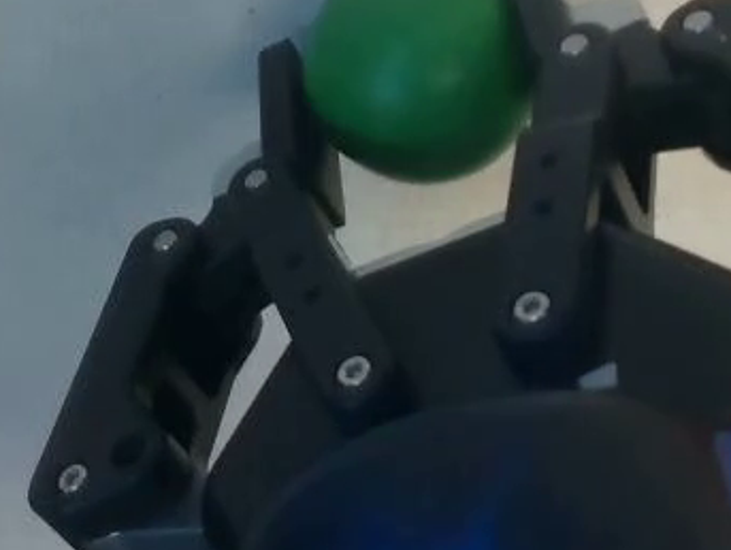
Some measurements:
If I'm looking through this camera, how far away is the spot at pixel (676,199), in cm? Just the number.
29.6
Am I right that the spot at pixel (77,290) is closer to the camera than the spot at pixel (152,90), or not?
No
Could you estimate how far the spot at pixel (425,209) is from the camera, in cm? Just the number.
29.7
